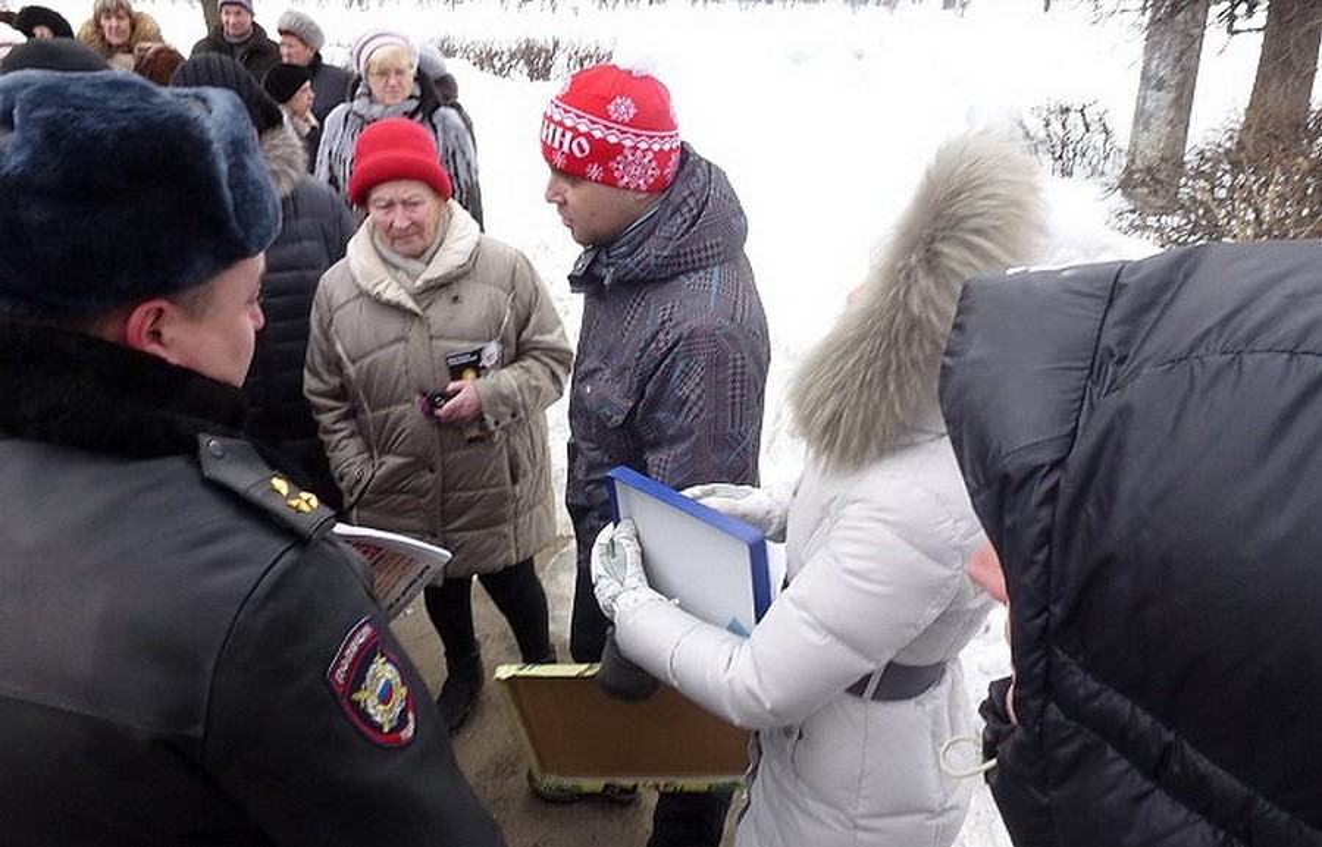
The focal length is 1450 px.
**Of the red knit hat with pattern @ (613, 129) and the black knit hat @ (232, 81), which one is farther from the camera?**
black knit hat

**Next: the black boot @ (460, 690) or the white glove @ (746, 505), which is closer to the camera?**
white glove

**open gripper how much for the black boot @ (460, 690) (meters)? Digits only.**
0.08

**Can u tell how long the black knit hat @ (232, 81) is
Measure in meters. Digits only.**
0.23

